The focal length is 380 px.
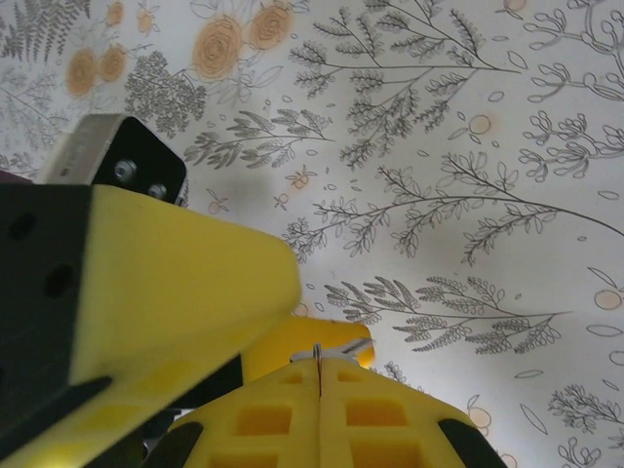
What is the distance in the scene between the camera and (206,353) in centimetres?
6.5

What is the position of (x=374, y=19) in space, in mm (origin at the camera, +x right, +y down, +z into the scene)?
(31, -112, 198)

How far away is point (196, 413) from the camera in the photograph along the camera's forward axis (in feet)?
0.218

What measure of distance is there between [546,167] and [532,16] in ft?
0.220

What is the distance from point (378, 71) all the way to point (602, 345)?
159 millimetres

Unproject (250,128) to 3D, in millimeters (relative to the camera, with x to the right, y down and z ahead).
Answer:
(-40, -64, 232)

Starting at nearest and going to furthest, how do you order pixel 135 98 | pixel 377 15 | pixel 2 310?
pixel 2 310 < pixel 377 15 < pixel 135 98

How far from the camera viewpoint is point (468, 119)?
17.6 cm

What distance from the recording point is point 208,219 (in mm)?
72

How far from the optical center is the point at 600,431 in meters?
0.150

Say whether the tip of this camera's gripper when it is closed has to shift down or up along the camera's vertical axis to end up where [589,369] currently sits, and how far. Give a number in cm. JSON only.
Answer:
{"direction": "down", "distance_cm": 1.9}

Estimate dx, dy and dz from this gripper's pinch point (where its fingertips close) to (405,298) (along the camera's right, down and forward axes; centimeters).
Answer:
(4.3, -0.4, 9.3)

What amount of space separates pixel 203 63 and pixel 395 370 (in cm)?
22.3

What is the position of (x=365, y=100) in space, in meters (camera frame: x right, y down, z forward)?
(0.026, -0.070, 0.199)

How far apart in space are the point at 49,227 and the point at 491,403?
0.179 m

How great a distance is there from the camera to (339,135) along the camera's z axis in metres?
0.205

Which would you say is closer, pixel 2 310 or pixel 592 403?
pixel 2 310

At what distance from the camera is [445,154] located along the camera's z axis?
18.0 cm

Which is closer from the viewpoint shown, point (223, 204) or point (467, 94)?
point (467, 94)

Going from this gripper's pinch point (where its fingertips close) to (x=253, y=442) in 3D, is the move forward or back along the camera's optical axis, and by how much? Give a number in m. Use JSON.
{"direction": "back", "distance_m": 0.035}

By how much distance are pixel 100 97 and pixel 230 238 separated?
0.297 metres

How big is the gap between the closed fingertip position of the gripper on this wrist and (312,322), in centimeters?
6.5

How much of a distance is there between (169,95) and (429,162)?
18.8 cm

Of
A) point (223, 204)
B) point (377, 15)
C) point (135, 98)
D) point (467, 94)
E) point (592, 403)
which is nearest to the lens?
point (592, 403)

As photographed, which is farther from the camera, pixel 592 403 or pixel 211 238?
pixel 592 403

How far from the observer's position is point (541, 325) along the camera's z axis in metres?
0.160

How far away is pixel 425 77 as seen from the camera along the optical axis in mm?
185
